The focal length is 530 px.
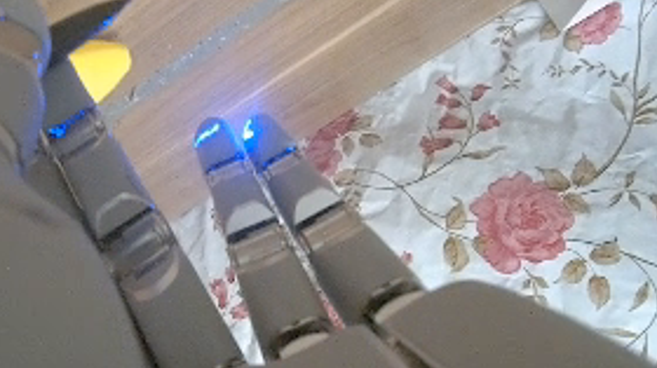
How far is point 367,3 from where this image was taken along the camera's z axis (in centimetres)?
40.3

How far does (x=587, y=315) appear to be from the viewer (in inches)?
19.23

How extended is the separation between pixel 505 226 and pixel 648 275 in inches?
4.24

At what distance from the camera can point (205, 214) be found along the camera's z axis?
559 millimetres

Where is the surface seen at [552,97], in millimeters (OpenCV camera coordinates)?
(198, -71, 566)

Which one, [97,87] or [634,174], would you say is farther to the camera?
[634,174]

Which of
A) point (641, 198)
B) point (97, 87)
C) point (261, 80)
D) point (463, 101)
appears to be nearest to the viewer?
point (97, 87)

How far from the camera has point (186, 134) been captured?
40.9 centimetres

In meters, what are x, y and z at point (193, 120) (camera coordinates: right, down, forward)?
(-0.105, -0.045, 0.397)

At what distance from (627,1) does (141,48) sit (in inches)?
19.02

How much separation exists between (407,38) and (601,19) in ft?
0.663

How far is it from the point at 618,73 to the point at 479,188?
161 mm

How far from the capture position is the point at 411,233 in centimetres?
52.5

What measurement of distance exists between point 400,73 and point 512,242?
0.606ft

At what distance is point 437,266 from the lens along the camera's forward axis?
20.20 inches

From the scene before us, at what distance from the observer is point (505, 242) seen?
511 millimetres

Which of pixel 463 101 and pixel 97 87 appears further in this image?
pixel 463 101

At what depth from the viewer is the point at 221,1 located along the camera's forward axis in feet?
0.975

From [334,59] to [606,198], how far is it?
258 millimetres

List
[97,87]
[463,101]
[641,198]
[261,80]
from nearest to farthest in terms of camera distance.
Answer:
[97,87], [261,80], [641,198], [463,101]

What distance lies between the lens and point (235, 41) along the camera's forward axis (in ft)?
1.111

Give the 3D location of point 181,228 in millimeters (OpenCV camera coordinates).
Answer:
(-163, 45, 557)
